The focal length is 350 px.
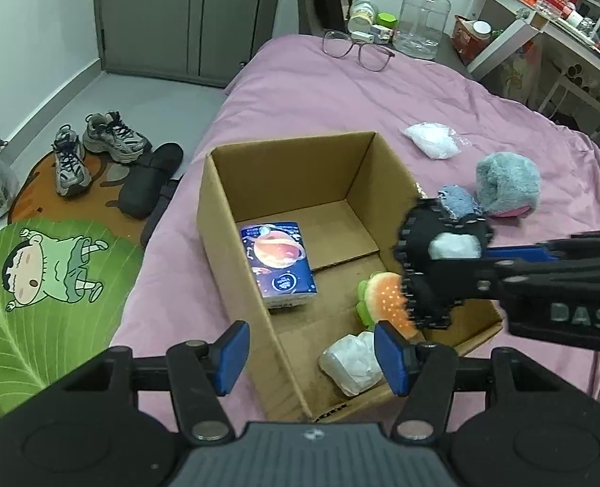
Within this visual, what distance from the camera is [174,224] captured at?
32.5 cm

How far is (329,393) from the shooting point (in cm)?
25.8

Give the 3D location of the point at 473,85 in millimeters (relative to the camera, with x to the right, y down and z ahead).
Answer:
(358, -330, 609)

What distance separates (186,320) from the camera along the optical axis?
0.895ft

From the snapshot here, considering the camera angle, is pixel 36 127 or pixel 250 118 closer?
pixel 250 118

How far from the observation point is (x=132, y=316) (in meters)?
0.27

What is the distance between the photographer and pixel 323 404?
0.828ft

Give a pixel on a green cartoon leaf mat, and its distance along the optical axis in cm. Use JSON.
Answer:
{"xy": [49, 307], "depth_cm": 68.1}

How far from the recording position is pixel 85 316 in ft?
2.27

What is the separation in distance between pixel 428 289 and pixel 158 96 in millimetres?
1382

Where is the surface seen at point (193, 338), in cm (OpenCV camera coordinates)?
(-8.6, 7.6, 26.5)

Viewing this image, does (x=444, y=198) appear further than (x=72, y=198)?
No

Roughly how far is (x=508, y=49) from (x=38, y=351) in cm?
132.9

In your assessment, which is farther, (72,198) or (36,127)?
(36,127)

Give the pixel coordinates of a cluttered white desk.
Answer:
(599, 40)

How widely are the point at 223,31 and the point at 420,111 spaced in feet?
3.20

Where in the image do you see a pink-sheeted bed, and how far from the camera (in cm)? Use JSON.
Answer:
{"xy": [340, 87], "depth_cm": 51.0}

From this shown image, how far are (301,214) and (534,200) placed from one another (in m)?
0.28

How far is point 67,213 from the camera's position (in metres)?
0.84

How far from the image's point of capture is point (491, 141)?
0.52 metres
